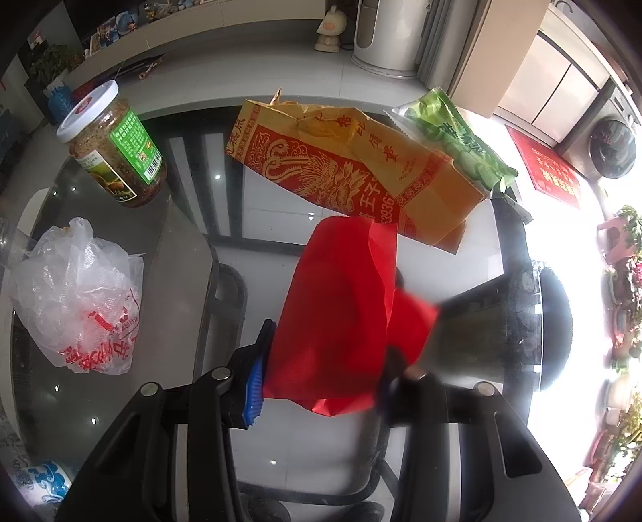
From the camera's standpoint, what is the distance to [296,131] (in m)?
0.16

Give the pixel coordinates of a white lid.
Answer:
(89, 112)

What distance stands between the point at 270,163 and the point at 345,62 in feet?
4.49

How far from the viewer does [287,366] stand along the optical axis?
0.09 metres

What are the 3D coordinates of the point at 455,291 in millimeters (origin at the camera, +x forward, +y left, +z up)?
(624, -398, -68)

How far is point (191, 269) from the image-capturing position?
0.31 meters

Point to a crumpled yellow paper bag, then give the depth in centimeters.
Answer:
[353,169], 15.9 centimeters

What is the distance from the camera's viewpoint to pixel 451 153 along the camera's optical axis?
18.3 centimetres

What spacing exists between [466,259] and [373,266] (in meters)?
0.71

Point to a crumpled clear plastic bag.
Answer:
(80, 297)

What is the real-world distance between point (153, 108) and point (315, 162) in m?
1.43

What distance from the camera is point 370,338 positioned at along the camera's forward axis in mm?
92

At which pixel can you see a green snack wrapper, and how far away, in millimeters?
(462,137), 207 millimeters

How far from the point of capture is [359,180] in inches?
6.06

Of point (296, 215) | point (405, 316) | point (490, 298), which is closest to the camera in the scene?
point (405, 316)

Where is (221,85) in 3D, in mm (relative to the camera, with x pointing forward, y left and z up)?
(948, 496, 948)

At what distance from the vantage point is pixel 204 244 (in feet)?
1.19

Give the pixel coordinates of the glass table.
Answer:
(177, 249)

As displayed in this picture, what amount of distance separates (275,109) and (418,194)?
0.422 ft

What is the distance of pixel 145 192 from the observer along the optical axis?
0.565ft

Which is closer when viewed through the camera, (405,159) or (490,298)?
(405,159)

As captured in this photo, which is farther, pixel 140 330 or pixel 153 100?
pixel 153 100
